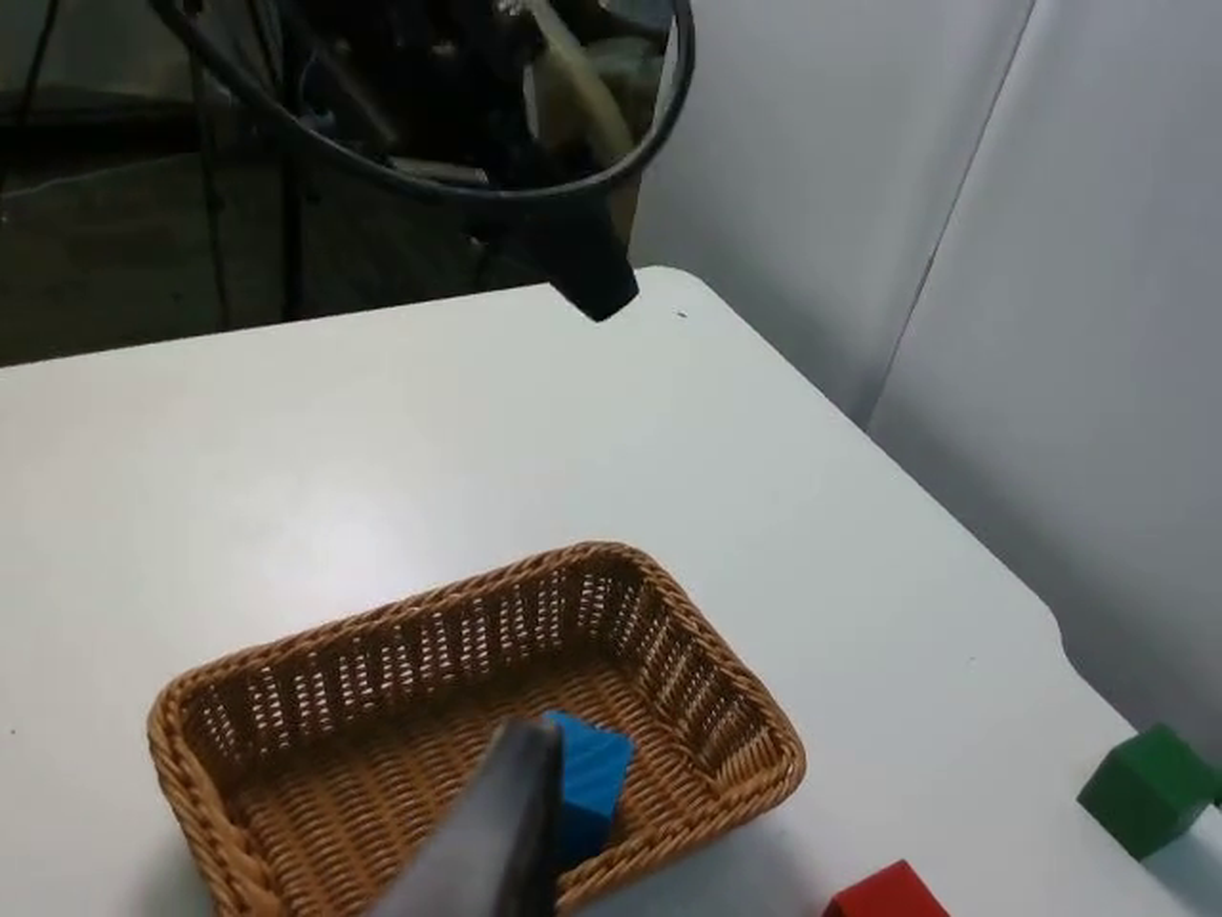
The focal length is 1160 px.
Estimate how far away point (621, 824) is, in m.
0.63
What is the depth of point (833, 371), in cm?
107.1
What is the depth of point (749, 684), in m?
0.64
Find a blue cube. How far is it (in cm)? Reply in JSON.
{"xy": [596, 753], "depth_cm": 58.9}
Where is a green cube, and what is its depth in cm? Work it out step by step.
Pixel: (1152, 784)
Endpoints: (1107, 831), (1190, 749)
Size in the image = √((1190 − 1107)² + (831 − 749)²) = 117 px
Real size ≈ 6.8 cm
Depth = focal length × real size ÷ size in the image = 1160 × 6.8 ÷ 117 = 67.4 cm
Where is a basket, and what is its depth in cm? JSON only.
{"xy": [312, 753], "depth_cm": 62.3}
